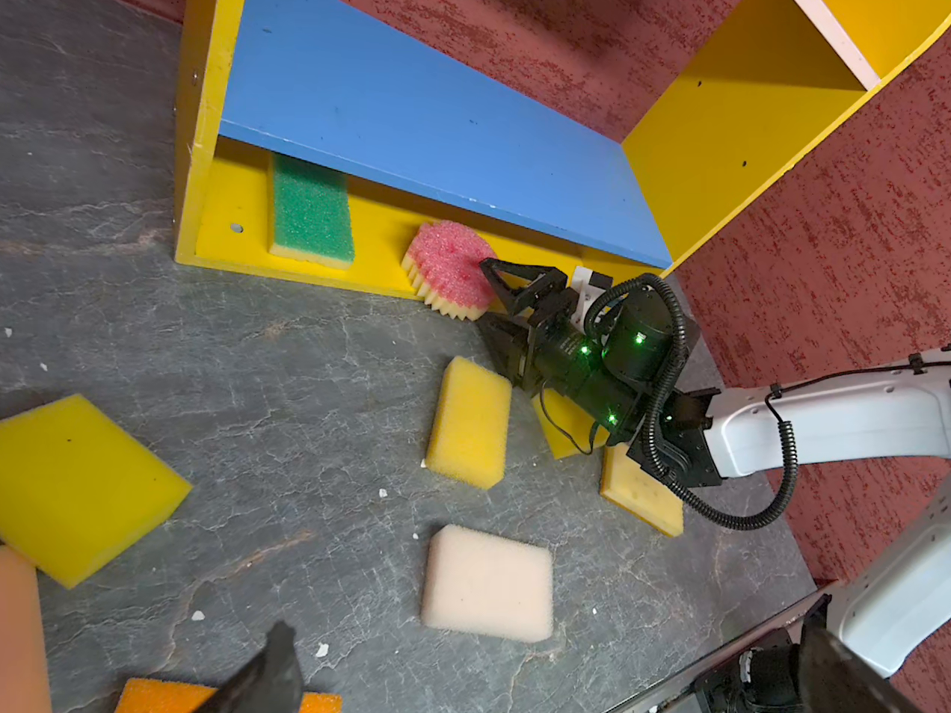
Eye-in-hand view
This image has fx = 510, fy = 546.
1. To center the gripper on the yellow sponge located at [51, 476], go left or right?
Left.
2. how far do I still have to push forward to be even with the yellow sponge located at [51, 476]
16.1cm.
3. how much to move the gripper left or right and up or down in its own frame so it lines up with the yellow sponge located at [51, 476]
Left 26.6cm, down 7.9cm.
